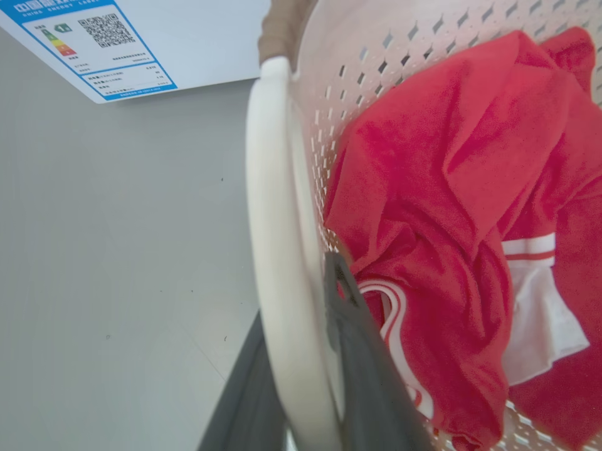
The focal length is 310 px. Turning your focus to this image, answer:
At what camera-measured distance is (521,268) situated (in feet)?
0.454

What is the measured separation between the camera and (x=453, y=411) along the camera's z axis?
13.3cm

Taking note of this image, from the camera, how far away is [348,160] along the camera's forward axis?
0.458 ft

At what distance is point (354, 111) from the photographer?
15.2 centimetres

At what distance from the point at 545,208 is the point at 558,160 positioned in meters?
0.023

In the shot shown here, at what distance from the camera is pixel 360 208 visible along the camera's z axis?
0.137 m

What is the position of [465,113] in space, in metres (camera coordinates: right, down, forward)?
(0.074, -0.051, 0.135)

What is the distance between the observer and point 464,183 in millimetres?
134

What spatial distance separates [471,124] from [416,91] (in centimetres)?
2.9

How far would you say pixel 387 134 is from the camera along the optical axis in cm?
14.3

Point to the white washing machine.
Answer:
(181, 38)

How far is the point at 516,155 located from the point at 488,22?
7.2 centimetres

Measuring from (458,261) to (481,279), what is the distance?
0.015 meters

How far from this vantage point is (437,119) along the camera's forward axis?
0.143m

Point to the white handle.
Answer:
(272, 207)

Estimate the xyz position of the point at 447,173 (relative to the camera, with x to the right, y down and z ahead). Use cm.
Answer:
(6.6, -2.4, 13.6)
